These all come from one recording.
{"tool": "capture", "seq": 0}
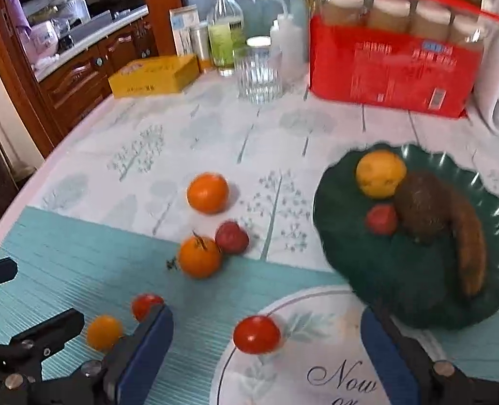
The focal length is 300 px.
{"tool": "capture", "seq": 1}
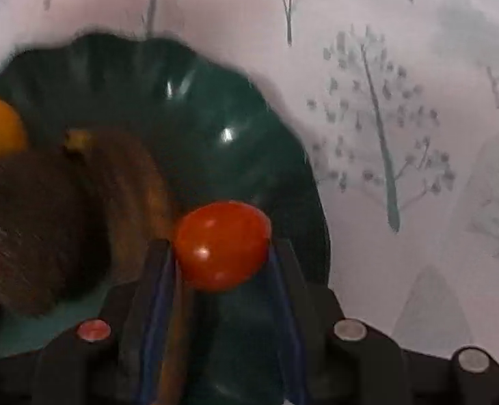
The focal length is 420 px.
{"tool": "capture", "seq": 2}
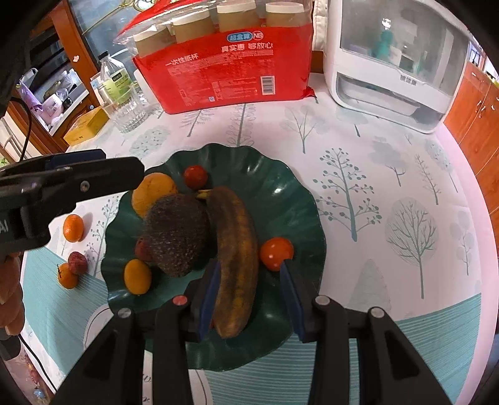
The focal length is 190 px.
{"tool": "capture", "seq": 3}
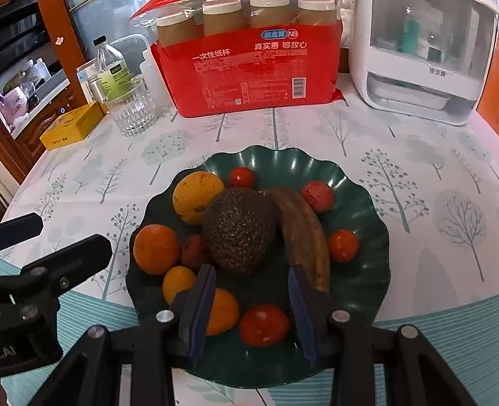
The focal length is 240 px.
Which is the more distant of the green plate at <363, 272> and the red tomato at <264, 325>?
the green plate
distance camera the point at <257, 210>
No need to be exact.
182 millimeters
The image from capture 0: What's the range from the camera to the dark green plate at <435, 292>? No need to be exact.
226 millimeters
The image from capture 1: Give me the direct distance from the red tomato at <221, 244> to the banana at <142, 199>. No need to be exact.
66 millimeters
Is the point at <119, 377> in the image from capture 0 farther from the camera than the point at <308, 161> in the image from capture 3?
nope
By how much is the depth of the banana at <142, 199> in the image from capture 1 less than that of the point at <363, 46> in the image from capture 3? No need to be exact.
105 millimeters
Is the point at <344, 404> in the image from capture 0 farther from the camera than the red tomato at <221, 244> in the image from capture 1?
yep
